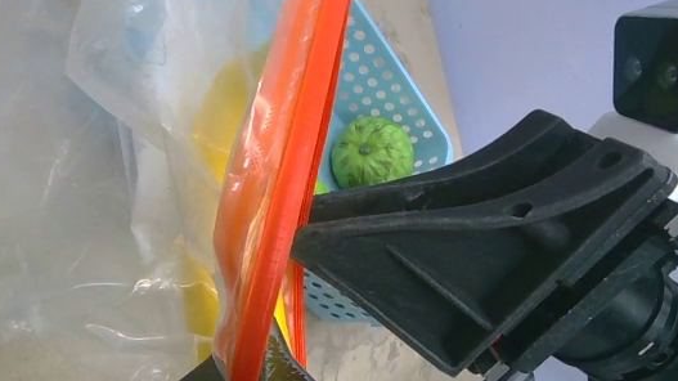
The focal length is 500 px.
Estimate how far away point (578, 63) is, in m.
0.63
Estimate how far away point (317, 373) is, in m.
0.41
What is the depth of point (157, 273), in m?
0.32
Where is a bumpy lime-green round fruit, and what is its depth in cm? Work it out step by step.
Pixel: (372, 153)
Edges: (330, 155), (412, 145)
Span in the image = sqrt((412 - 330)^2 + (155 - 145)^2) = 83 px
True span ≈ 7.3 cm
Depth = focal length * true span / span in the image = 500 * 7.3 / 83 = 44.0 cm
